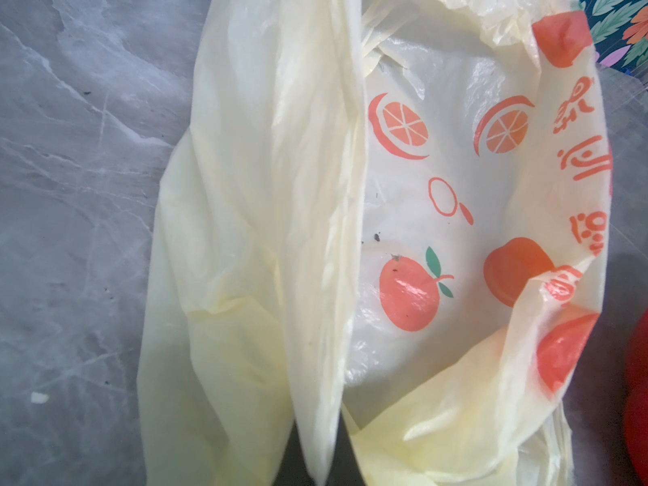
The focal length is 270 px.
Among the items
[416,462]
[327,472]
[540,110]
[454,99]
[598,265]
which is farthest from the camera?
[454,99]

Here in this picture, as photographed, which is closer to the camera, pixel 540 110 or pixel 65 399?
pixel 65 399

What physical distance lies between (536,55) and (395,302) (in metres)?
0.18

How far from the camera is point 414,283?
172 mm

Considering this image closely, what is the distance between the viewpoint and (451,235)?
20.1cm

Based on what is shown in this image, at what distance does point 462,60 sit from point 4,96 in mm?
285

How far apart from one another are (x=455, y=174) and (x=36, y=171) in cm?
26.5

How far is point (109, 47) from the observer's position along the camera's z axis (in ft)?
0.56

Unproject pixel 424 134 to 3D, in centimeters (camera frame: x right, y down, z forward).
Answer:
(8.3, -8.4, 22.7)

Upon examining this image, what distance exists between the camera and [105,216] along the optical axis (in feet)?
0.44

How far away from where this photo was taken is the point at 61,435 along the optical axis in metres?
0.10

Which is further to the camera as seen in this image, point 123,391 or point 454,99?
point 454,99

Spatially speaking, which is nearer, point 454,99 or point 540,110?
point 540,110

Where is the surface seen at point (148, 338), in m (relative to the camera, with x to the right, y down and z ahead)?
(-0.079, 0.040, 0.121)

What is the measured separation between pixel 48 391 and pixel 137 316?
3.8 centimetres

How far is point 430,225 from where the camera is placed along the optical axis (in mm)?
198

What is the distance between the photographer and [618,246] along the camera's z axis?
0.28 metres

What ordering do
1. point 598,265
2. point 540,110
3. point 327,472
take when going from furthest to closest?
point 540,110 > point 598,265 > point 327,472

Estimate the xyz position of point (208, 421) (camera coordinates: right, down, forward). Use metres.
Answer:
(-0.050, 0.071, 0.115)

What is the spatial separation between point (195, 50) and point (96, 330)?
18.1cm

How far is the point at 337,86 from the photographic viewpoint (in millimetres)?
75

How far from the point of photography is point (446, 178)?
0.720 feet

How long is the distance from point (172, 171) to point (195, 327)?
0.264ft
